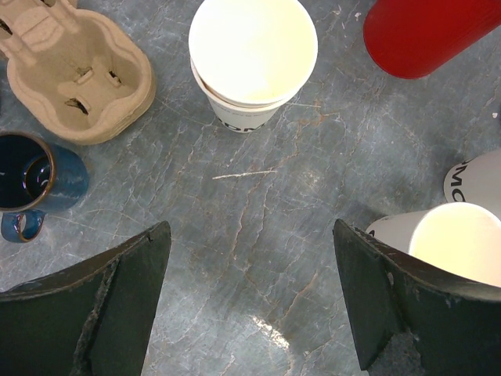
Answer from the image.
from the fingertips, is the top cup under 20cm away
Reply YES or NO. YES
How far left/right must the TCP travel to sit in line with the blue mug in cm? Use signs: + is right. -15.6
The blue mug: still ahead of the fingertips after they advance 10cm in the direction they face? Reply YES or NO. NO
